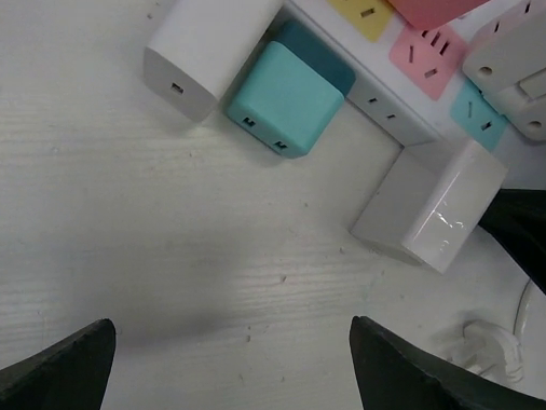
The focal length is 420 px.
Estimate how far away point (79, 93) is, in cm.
18.1
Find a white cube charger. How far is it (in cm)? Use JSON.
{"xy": [433, 199], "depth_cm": 18.1}
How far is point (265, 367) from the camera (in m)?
0.23
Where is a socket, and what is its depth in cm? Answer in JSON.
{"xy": [427, 56], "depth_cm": 19.5}
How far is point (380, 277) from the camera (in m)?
0.24
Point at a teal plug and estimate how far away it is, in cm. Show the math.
Location: (284, 104)
Edges: (248, 76), (323, 129)
Apparent span = √((323 - 248)² + (129 - 76)²) = 92 px
Real span ≈ 4.0 cm
Depth = focal length · real span / apparent span = 420 · 4.0 / 92 = 18.3 cm
